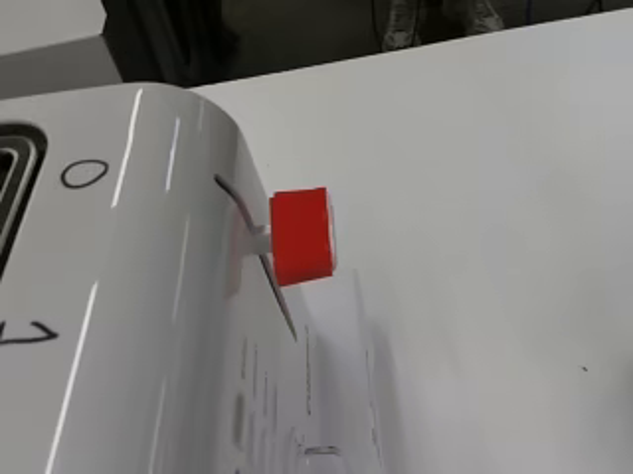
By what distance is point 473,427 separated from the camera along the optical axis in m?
0.34

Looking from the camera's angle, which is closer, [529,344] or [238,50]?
[529,344]

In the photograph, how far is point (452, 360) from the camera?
371mm

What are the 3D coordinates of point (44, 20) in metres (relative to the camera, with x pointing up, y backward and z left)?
(0.451, -1.258, 0.571)

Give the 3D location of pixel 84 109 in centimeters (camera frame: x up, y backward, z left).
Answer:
(4.0, -18.8, 7.3)

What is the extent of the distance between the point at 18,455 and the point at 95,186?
0.07 meters

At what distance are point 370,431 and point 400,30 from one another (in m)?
1.71

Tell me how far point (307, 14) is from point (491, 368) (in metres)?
2.00

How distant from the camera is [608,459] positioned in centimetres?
32.3

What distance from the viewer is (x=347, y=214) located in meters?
0.46

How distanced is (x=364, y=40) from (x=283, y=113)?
1.59 metres

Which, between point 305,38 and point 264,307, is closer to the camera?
point 264,307

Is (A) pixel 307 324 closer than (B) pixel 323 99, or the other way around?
(A) pixel 307 324

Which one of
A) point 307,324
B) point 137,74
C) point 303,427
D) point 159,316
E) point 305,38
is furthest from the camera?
point 305,38

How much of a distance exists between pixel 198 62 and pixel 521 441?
1.64 metres

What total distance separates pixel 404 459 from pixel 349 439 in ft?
0.19

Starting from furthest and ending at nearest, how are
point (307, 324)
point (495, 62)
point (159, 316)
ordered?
point (495, 62) → point (307, 324) → point (159, 316)

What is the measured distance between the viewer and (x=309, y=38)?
6.771 feet

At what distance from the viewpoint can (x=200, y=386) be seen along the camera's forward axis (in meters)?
0.15

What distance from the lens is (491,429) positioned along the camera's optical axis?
342 mm

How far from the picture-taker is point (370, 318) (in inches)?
15.63

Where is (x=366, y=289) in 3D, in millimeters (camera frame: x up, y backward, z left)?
(-36, -412, -33)

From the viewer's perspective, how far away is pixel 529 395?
0.35m
